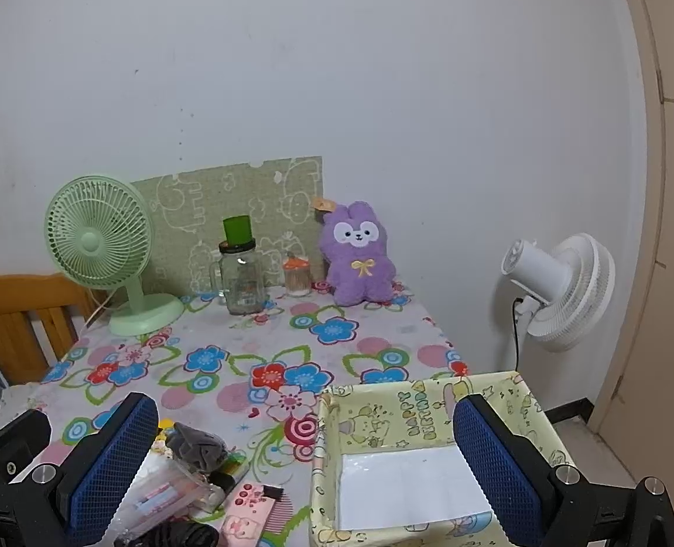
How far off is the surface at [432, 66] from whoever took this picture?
69.6 centimeters

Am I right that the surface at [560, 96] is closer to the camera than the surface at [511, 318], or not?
Yes

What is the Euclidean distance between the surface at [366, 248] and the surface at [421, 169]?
24.1 centimeters

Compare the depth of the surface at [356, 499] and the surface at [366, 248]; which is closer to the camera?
The surface at [356, 499]

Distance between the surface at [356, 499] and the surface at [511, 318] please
81.9 centimeters

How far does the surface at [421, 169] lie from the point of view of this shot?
77.6 centimeters

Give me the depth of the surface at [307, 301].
72.5 centimeters

